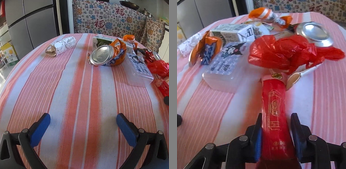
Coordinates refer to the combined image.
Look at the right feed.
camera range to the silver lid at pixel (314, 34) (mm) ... 160
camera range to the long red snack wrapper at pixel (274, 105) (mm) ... 111
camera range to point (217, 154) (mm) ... 69
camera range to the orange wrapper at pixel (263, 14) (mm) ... 212
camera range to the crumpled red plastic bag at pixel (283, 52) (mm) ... 132
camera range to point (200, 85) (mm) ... 196
